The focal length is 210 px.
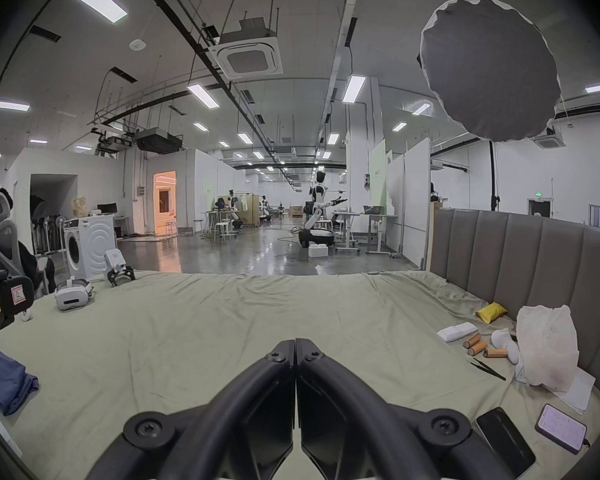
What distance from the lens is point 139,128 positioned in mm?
5198

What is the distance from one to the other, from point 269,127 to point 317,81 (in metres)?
2.675

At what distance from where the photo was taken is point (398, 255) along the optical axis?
130.78 inches

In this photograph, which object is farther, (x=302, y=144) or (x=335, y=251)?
(x=302, y=144)

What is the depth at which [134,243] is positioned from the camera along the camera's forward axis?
4921 mm

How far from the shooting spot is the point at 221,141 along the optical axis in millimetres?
6927

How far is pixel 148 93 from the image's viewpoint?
14.087 feet

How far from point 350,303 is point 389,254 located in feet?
10.107

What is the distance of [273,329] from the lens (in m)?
0.545

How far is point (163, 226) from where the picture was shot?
249.87 inches

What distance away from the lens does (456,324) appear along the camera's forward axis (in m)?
0.489

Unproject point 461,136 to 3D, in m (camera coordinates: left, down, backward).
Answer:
(-5.814, -3.819, -5.540)

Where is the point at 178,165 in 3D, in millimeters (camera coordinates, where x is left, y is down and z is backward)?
(4181, -2595, -6188)

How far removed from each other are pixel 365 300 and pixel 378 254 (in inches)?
122.53

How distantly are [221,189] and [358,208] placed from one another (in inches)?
184.42

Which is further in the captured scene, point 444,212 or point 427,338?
point 444,212

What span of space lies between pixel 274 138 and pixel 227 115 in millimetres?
2030

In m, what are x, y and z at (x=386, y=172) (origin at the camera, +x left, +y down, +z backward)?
(-1.563, -1.223, -3.478)

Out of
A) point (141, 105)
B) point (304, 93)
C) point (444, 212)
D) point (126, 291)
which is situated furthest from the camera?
point (304, 93)

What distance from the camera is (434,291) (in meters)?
0.736

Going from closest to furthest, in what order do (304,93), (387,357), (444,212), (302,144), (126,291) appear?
(387,357)
(126,291)
(444,212)
(304,93)
(302,144)

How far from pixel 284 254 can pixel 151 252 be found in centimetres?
310.0

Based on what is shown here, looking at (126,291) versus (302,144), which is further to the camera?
(302,144)
